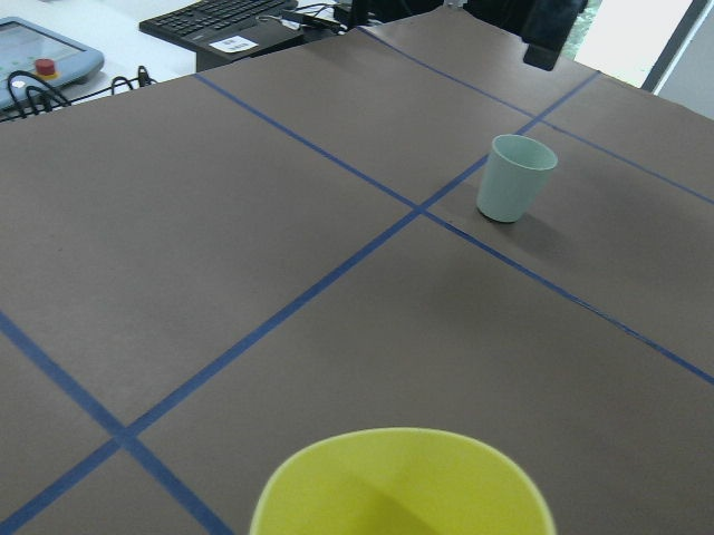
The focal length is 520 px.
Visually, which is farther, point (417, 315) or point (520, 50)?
point (520, 50)

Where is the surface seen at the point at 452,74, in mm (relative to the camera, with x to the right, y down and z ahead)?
(171, -351, 929)

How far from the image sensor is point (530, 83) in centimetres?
97.7

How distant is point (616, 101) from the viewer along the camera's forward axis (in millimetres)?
994

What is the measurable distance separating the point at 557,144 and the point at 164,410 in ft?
2.300

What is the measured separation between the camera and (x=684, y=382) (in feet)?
1.614

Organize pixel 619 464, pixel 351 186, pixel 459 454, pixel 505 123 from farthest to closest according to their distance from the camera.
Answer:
1. pixel 505 123
2. pixel 351 186
3. pixel 619 464
4. pixel 459 454

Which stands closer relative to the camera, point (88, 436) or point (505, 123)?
point (88, 436)

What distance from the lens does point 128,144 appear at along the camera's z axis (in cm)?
58.2

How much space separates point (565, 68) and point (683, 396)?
81.3 centimetres

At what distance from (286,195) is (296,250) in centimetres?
8.9

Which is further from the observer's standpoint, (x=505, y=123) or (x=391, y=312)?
(x=505, y=123)

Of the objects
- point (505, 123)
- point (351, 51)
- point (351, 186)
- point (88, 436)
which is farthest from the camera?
point (351, 51)

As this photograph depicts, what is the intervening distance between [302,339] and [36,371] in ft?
0.641

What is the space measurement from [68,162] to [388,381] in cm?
40.1

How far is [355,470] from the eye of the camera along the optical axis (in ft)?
0.623

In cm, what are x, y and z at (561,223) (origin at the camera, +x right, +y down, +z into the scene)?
(25.7, -5.8, 65.0)

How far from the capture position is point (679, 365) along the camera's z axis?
0.508m

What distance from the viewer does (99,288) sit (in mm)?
431

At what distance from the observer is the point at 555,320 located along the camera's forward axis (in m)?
0.518

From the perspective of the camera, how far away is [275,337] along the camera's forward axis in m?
0.432

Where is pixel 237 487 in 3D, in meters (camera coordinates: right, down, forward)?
(-0.078, 0.143, 0.338)

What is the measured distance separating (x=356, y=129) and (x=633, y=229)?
0.389m
